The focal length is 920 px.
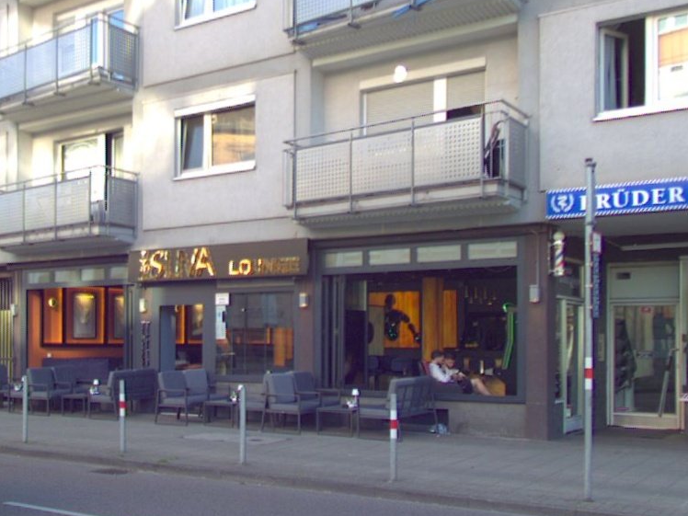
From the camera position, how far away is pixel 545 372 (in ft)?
46.0

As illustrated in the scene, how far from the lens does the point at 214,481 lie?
10.8 m

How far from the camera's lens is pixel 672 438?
15.0 meters

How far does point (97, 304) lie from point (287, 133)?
26.0 feet

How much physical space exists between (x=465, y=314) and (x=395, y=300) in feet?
5.75

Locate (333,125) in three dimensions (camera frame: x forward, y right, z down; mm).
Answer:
(16332, -242, -2208)

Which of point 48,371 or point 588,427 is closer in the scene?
point 588,427

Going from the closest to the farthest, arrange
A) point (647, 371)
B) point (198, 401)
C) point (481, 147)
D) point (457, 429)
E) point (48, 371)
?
point (481, 147) → point (457, 429) → point (198, 401) → point (48, 371) → point (647, 371)

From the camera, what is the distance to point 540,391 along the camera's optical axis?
1405cm

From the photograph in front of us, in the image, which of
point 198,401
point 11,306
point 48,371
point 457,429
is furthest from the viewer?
point 11,306

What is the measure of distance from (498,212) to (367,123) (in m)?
3.03

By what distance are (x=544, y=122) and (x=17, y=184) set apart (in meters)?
11.3

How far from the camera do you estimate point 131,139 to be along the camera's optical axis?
60.9ft

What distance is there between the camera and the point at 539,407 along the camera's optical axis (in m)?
14.1

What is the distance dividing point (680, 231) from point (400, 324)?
298 inches

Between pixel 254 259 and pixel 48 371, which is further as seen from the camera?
pixel 48 371

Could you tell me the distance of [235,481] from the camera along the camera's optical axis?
1060 centimetres

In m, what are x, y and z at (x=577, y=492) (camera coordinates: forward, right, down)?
(9.76, 2.28, 2.30)

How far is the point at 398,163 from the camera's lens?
46.2 feet

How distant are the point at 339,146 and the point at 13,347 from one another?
30.5 feet

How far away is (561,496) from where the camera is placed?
9.46 metres

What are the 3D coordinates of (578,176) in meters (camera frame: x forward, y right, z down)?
(13.84, 3.15, -1.07)

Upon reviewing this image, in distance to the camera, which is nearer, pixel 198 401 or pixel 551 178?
pixel 551 178
